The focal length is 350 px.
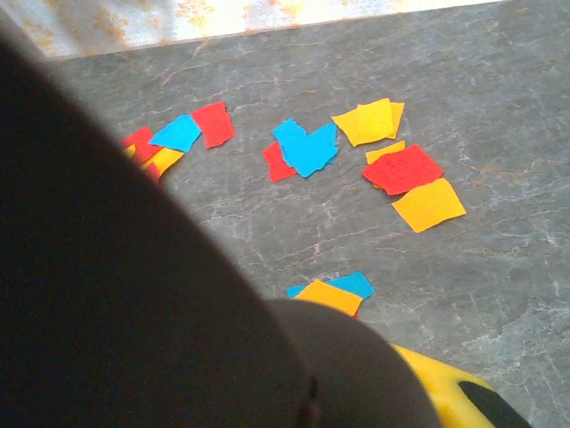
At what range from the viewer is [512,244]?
28.8 centimetres

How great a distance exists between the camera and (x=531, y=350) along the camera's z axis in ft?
0.816

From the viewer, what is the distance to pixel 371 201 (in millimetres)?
334

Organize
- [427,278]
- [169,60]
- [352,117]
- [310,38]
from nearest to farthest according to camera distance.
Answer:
1. [427,278]
2. [352,117]
3. [310,38]
4. [169,60]

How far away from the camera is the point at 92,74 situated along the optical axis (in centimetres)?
54.0

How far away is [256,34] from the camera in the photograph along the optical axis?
19.88 inches

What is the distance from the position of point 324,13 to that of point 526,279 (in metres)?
0.413

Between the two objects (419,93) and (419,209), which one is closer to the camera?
(419,209)

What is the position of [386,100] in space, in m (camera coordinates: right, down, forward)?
(0.111, -0.124, 0.390)

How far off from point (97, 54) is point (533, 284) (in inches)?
26.19

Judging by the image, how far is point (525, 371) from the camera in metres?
0.244

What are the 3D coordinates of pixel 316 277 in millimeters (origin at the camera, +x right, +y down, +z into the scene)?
(25, 59, 307)

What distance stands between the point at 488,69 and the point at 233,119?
297 millimetres

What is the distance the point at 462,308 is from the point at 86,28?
0.643 metres

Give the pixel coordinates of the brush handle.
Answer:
(133,294)

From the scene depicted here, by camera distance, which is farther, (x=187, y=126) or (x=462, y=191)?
(x=187, y=126)

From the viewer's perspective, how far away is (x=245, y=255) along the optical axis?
332mm

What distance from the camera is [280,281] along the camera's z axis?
12.29 inches
